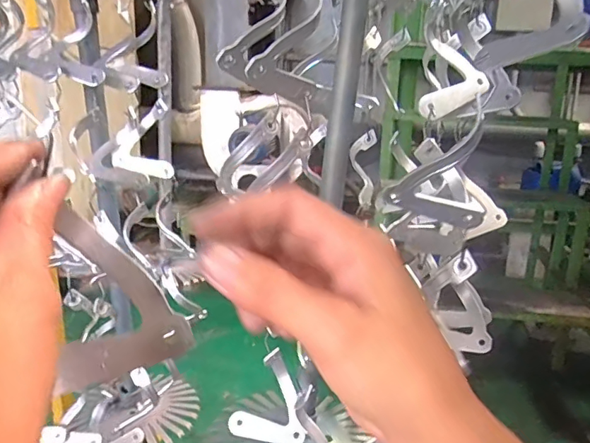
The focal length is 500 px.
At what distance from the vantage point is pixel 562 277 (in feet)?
6.040

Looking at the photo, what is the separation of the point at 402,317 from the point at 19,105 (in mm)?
533

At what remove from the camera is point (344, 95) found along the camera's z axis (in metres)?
0.470

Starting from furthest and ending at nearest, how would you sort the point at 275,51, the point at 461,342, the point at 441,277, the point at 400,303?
the point at 461,342 > the point at 441,277 > the point at 275,51 > the point at 400,303

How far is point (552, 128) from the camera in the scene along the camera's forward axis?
1.931 m

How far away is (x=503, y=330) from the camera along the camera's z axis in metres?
2.023

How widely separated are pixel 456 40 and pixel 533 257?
195.1 cm

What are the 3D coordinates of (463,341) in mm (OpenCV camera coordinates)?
(168, 119, 483)

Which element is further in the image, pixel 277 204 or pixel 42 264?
pixel 277 204

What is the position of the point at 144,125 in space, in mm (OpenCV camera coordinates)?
(-180, -115, 611)

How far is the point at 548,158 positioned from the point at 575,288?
2.022 ft

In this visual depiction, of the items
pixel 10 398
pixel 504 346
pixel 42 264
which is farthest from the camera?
pixel 504 346

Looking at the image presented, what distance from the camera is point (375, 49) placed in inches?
22.10

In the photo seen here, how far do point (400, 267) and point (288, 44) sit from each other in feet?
0.692

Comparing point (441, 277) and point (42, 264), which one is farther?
point (441, 277)

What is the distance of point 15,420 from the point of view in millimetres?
136

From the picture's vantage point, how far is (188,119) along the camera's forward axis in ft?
8.893

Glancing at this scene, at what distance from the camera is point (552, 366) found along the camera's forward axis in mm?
1944

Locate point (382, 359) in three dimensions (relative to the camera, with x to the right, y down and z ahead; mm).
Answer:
(31, 49, 175)

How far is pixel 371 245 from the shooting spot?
0.201 m

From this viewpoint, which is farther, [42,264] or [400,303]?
[400,303]

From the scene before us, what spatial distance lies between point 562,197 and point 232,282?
80.87 inches

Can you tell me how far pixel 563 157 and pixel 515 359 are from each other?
2.811ft
